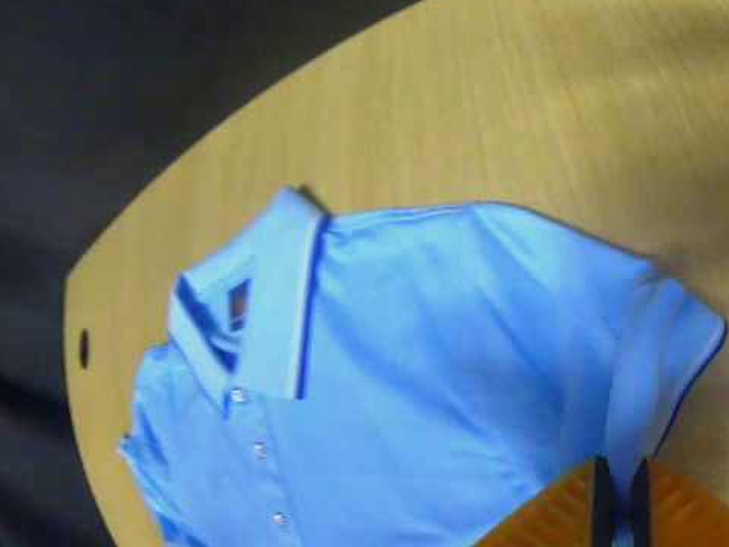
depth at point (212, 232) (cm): 36.2
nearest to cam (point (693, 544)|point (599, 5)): point (693, 544)
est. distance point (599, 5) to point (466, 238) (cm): 15.5
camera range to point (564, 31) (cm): 20.7
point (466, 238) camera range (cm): 20.8
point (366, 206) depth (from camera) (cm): 25.9
